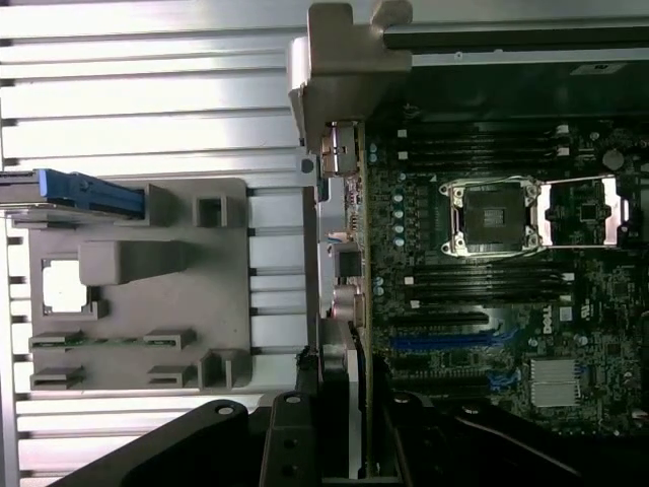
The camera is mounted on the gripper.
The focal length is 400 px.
Q: What's the depth to the green motherboard at x=486, y=304? (in m)
A: It's about 0.378 meters away.
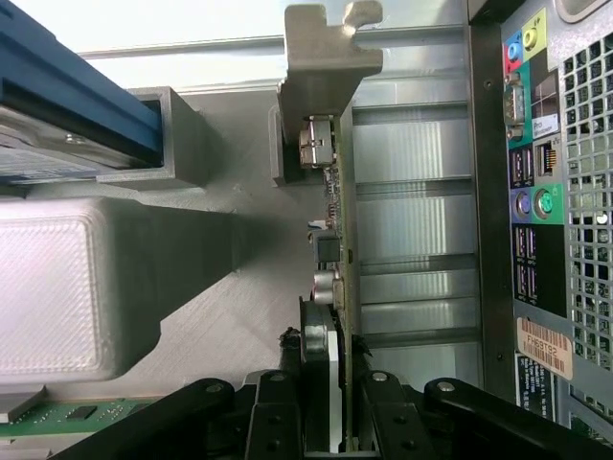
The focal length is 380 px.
Q: What's the depth to the point at x=32, y=414? (in m)
A: It's about 0.186 meters away.
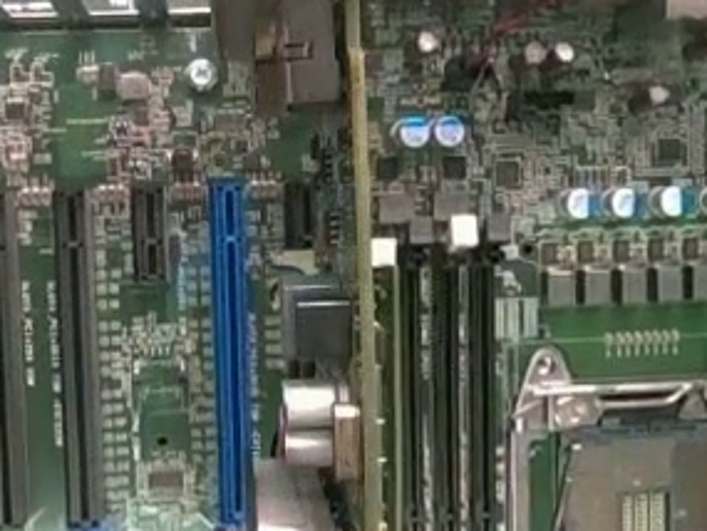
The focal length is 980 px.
Q: What's the depth to the point at x=147, y=385? (in m)
A: It's about 0.261 meters away.
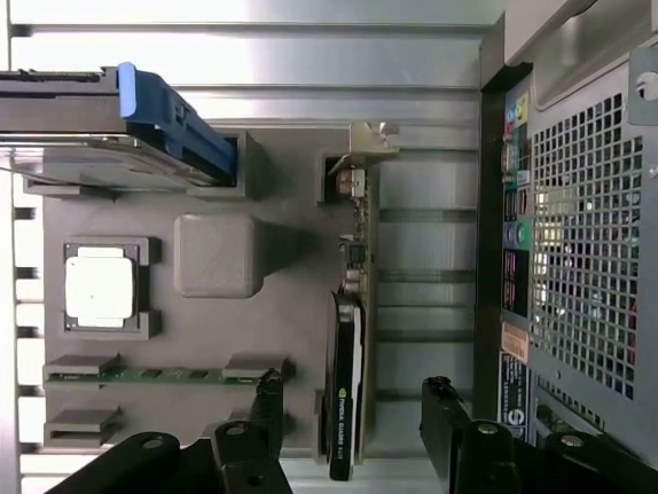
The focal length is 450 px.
Q: What's the depth to the black cooler at x=346, y=369? (in m)
A: It's about 0.216 meters away.
